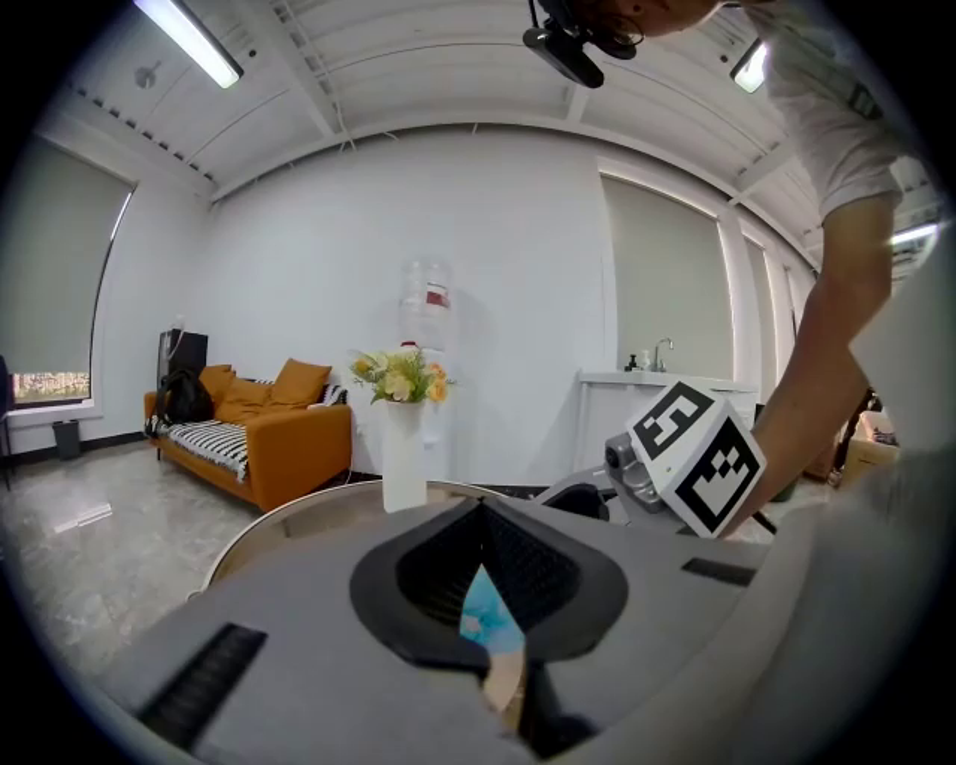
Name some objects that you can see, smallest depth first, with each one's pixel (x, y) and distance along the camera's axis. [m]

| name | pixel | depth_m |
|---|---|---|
| yellow flower bouquet | [401, 375] | 0.407 |
| white vase | [404, 481] | 0.420 |
| orange sofa | [292, 453] | 0.824 |
| orange pillow | [299, 384] | 1.172 |

